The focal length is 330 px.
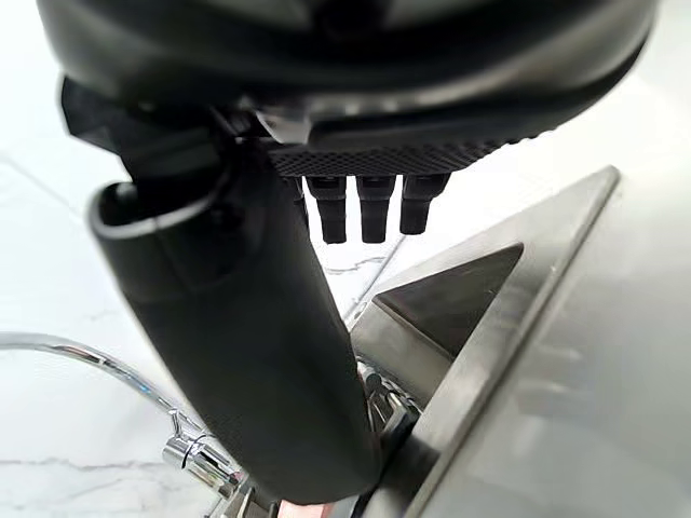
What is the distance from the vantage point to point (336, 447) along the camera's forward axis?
71 mm

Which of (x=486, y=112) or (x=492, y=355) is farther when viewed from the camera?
(x=492, y=355)

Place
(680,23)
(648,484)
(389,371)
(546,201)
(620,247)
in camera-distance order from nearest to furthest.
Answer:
(648,484) < (620,247) < (546,201) < (680,23) < (389,371)

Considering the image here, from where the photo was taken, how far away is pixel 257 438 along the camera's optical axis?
0.065m

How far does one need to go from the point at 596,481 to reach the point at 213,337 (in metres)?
0.060

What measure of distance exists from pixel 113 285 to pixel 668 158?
1.982 ft

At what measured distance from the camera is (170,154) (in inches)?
1.82

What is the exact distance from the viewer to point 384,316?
402 mm

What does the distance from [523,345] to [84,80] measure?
9.4cm

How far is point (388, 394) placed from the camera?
8.69 inches

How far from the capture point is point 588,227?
8.2cm

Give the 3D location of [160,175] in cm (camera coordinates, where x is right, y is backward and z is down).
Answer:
(-2.8, -4.7, -1.3)

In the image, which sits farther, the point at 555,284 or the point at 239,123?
the point at 555,284

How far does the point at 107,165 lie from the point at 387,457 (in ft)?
1.953

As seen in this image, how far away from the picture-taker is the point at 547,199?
10.6 cm

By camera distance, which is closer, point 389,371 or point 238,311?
point 238,311

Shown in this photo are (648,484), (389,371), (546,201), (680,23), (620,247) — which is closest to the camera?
(648,484)

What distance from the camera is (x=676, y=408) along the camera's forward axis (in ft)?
0.137

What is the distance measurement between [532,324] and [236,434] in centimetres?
7.0

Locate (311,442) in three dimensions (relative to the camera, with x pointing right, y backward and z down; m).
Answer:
(-0.008, -0.068, 0.038)

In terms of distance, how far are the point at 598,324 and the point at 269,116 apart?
6.8 centimetres

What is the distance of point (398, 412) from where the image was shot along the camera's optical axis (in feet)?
0.324

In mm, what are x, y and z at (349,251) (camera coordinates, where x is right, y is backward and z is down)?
(-2, -563, -21)
